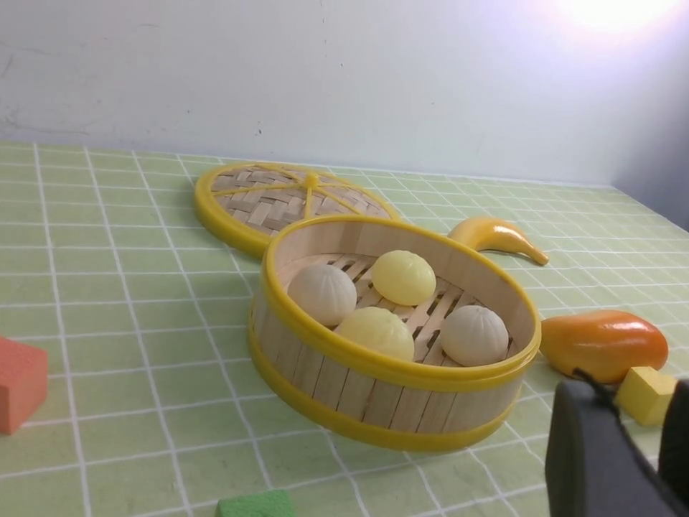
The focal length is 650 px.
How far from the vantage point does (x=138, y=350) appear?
0.45 m

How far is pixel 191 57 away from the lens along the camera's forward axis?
722 millimetres

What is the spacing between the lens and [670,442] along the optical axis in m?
0.11

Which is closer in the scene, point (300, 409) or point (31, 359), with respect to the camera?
point (31, 359)

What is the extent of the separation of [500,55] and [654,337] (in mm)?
500

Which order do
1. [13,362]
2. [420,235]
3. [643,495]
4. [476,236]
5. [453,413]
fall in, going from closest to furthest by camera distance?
1. [643,495]
2. [13,362]
3. [453,413]
4. [420,235]
5. [476,236]

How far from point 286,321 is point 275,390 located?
5.3cm

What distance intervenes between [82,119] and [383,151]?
382 millimetres

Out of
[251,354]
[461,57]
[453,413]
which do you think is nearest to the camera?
[453,413]

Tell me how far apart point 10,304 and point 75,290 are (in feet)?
0.15

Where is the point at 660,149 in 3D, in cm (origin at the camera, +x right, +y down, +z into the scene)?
(58.2, -20.1, 117.1)

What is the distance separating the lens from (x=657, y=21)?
0.99m

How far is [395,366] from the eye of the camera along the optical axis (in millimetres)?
397

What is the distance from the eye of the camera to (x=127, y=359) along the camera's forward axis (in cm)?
43.7

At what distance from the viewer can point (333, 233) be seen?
1.862 ft

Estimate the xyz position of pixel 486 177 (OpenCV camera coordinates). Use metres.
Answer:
(0.224, -0.129, 1.015)

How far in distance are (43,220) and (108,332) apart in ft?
0.54

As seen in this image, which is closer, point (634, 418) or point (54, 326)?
point (54, 326)

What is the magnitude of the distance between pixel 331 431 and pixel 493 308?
195mm

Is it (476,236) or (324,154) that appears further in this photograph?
(324,154)

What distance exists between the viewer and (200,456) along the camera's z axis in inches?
14.96

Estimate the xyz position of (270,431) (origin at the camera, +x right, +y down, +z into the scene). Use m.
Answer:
(-0.046, 0.109, 0.410)

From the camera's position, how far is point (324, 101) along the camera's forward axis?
2.683ft
